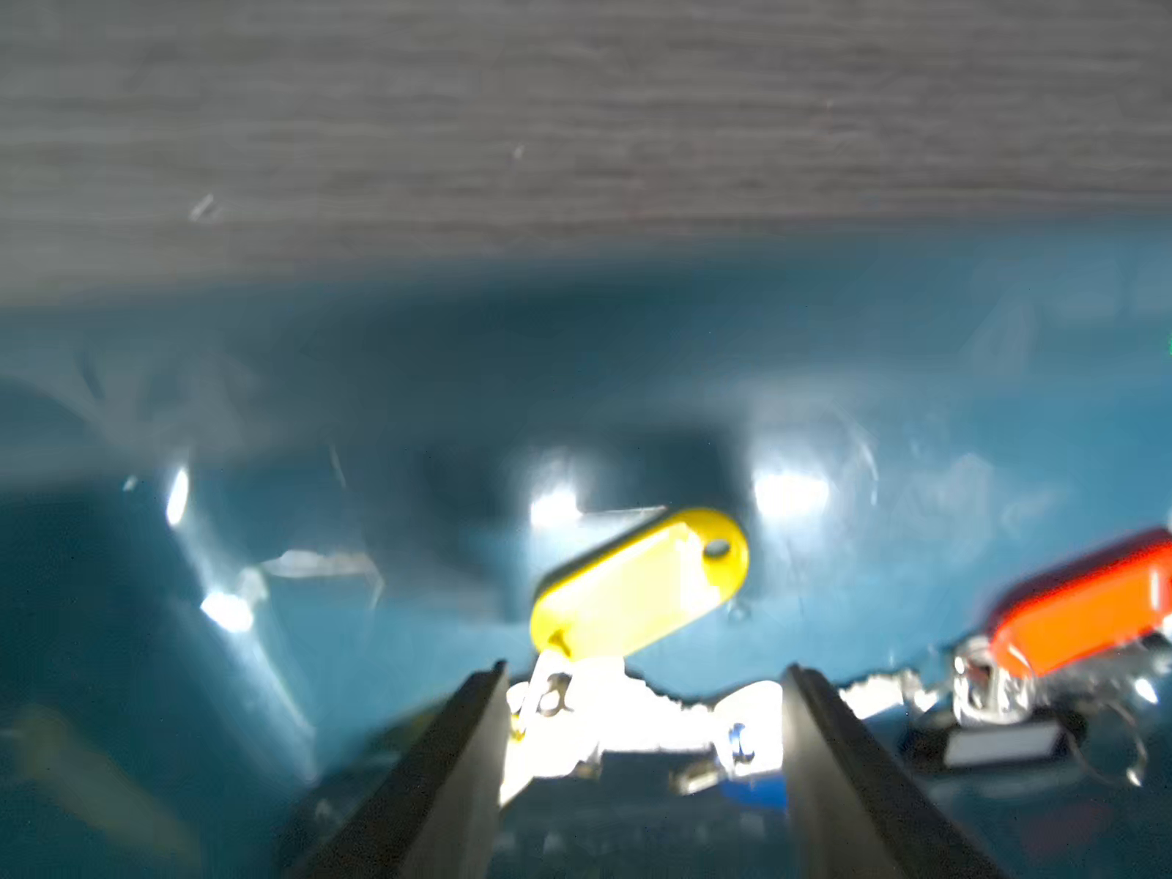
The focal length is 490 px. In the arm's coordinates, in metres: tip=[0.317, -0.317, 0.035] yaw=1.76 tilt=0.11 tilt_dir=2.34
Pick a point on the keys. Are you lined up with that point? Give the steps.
Keys: at (650, 715)
Where the gripper would land: (627, 646)
Gap right in the picture: about 0.005 m
Gap up in the picture: about -0.022 m
Picture right, in the arm's axes = (cos(yaw), sin(yaw)) = (cos(1.76), sin(1.76)) = (-0.188, 0.982)
Picture up, in the arm's axes = (-sin(yaw), cos(yaw)) = (-0.982, -0.188)
Move = gap right * picture right + gap up * picture up = 0.005 * (-0.188, 0.982) + (-0.022) * (-0.982, -0.188) = (0.021, 0.009) m
Target = tip + move = (0.317, -0.317) + (0.021, 0.009) = (0.338, -0.308) m
Length of the move = sqrt(0.021^2 + 0.009^2) = 0.023 m
Lined up (within 0.02 m)? 0.023 >= 0.02, so no
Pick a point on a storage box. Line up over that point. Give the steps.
Storage box: at (300, 396)
Where the gripper would land: (627, 646)
Gap right in the picture: about -0.057 m
Gap up in the picture: about 0.055 m
Picture right, in the arm's axes = (cos(yaw), sin(yaw)) = (cos(1.76), sin(1.76)) = (-0.188, 0.982)
Picture up, in the arm's axes = (-sin(yaw), cos(yaw)) = (-0.982, -0.188)
Move = gap right * picture right + gap up * picture up = -0.057 * (-0.188, 0.982) + 0.055 * (-0.982, -0.188) = (-0.043, -0.066) m
Target = tip + move = (0.317, -0.317) + (-0.043, -0.066) = (0.274, -0.383) m
Length of the move = sqrt((-0.043)^2 + (-0.066)^2) = 0.079 m
Lined up before moving (within 0.02 m)? 0.079 >= 0.02, so no
